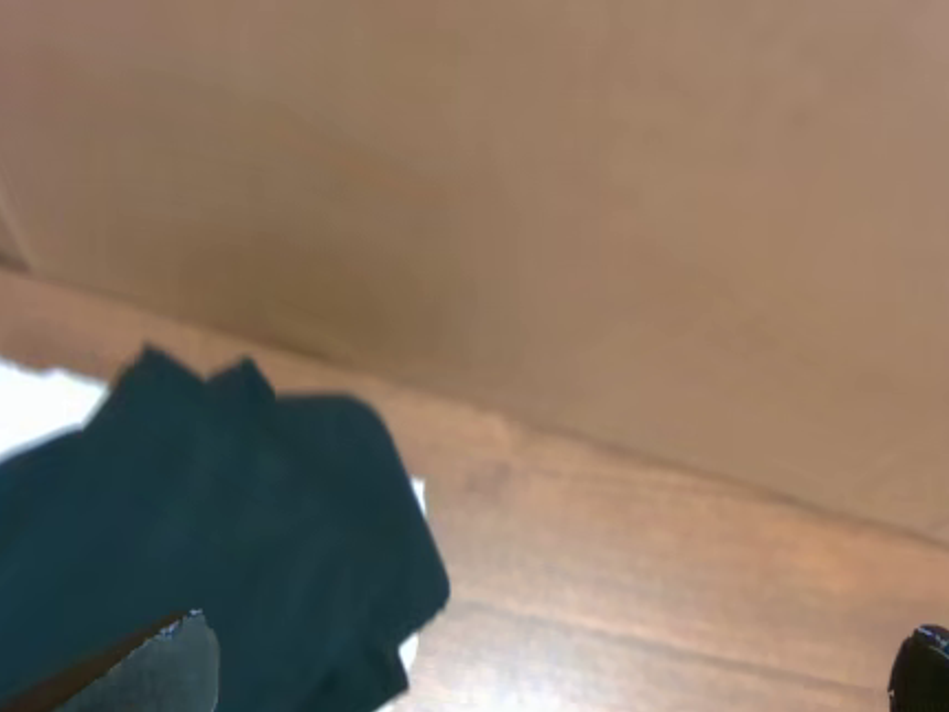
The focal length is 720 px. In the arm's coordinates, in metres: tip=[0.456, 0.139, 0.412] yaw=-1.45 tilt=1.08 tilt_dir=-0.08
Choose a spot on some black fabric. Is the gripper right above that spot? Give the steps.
Black fabric: at (221, 503)
Spot straight below the gripper: below the image
Error right in the image ≈ -0.072 m
Error up in the image ≈ 0.114 m
Image right, in the arm's axes = (cos(yaw), sin(yaw)) = (cos(-1.45), sin(-1.45)) = (0.121, -0.993)
Image up, in the arm's axes = (-sin(yaw), cos(yaw)) = (0.993, 0.121)
Move = error right × image right + error up × image up = -0.072 × (0.121, -0.993) + 0.114 × (0.993, 0.121) = (0.104, 0.085) m
Goal = tip + move = (0.456, 0.139) + (0.104, 0.085) = (0.560, 0.224) m
Distance to move = √(0.104² + 0.085²) = 0.134 m
Lined up (within 0.02 m)? 0.134 ≥ 0.02, so no
